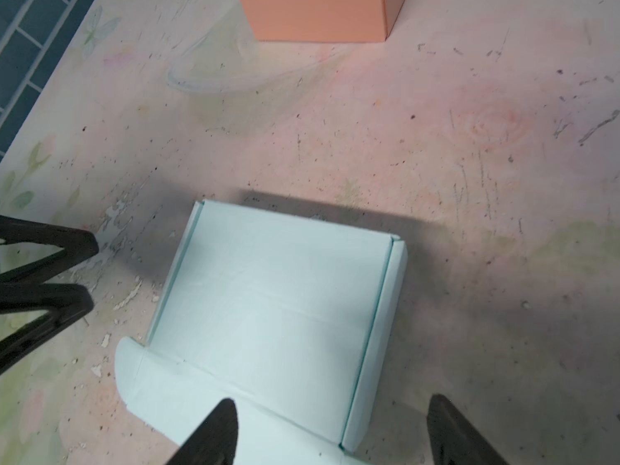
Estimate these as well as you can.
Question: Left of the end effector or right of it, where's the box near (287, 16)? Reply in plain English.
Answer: Compared with the jaws, the box near (287, 16) is off to the left.

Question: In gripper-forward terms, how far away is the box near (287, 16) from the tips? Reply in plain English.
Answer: To be level with the box near (287, 16), the gripper must still advance 27 cm.

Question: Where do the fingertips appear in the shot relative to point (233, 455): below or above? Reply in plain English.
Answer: In the shot, the fingertips are above point (233, 455).

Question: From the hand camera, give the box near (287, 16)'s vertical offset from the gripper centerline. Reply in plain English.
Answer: To line the gripper up with the box near (287, 16) in its own frame, it must move 15 cm up.

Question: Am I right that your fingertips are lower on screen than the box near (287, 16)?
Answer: Yes.

